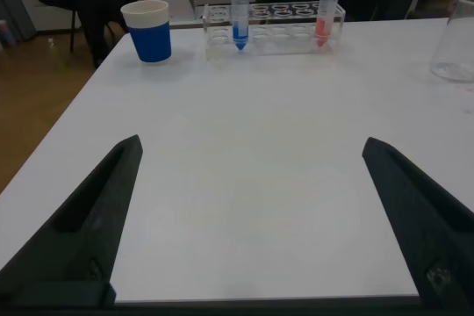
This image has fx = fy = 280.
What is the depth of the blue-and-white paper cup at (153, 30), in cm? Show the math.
Real span ≈ 6.3 cm
Edges: (130, 32), (169, 29)
Span in pixels = sqrt((169 - 130)^2 + (32 - 29)^2) = 39 px
Depth = focal length * real span / span in pixels = 280 * 6.3 / 39 = 45.2 cm
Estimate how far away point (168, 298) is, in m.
0.211
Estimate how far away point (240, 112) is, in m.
0.386
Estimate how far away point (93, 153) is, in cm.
33.8
